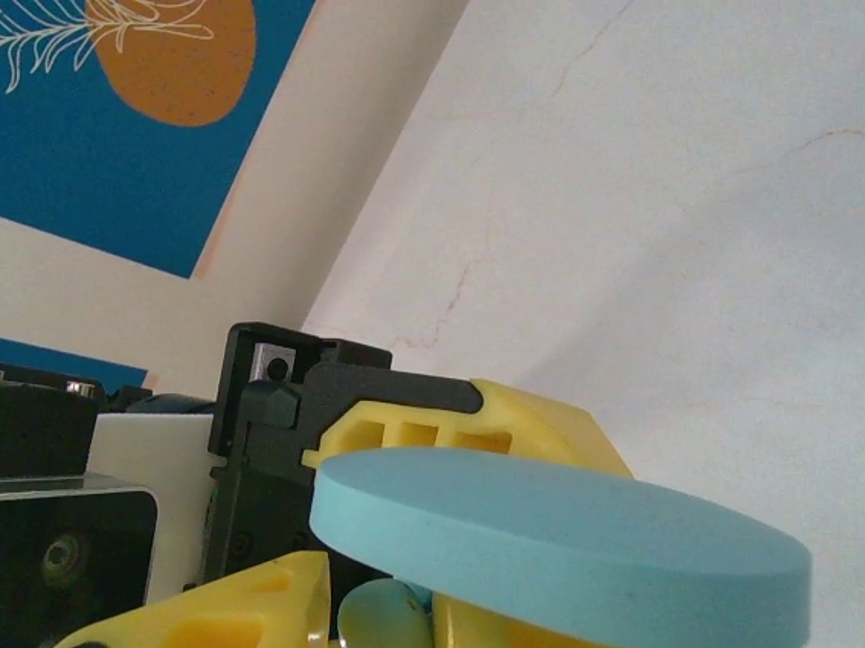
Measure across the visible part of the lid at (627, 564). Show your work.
Actual span ≈ 5.3 cm
Endpoints: (317, 487), (811, 610)
Apparent span = √((811 - 317)² + (610 - 487)²) = 509 px
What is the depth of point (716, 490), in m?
0.362
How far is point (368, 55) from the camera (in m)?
0.667
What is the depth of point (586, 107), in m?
0.493
